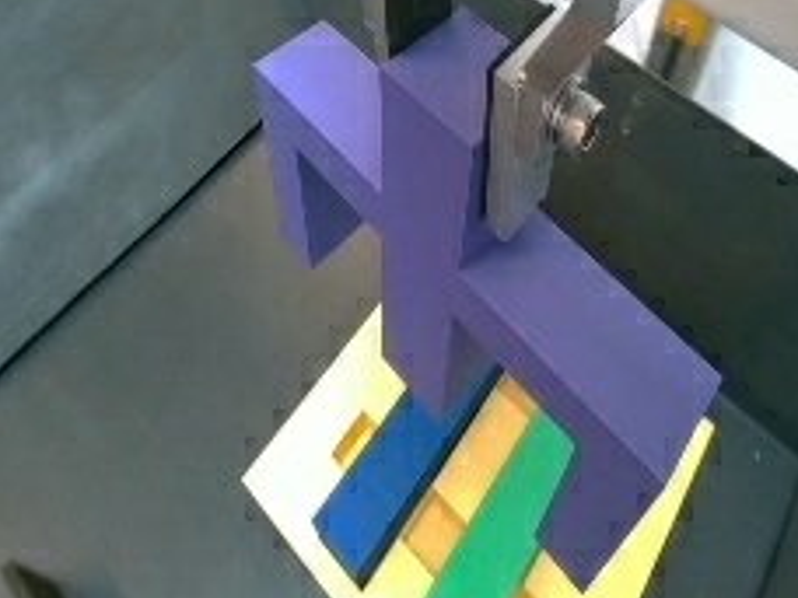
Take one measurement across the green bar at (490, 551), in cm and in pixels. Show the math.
Physical size ~ 3.8 cm
Opposite edges: (463, 538), (525, 570)
Size in pixels = sqrt((525 - 463)**2 + (570 - 538)**2) = 70 px
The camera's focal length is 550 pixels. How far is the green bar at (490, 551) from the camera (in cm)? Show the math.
Distance from the camera = focal length * physical size / size in pixels = 550 * 3.8 / 70 = 29.9 cm
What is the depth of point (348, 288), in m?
0.488
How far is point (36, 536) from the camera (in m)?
0.397
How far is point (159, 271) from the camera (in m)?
0.494
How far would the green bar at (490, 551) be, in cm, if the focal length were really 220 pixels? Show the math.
Distance from the camera = focal length * physical size / size in pixels = 220 * 3.8 / 70 = 11.9 cm
